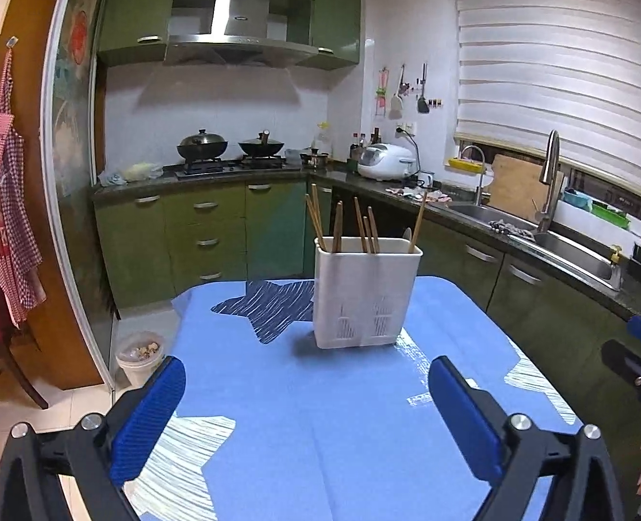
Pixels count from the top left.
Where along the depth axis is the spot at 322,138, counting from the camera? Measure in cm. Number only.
226.9
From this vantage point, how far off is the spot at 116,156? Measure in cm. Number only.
156.1
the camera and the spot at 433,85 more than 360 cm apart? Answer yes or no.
No
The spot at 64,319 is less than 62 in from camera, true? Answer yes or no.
Yes
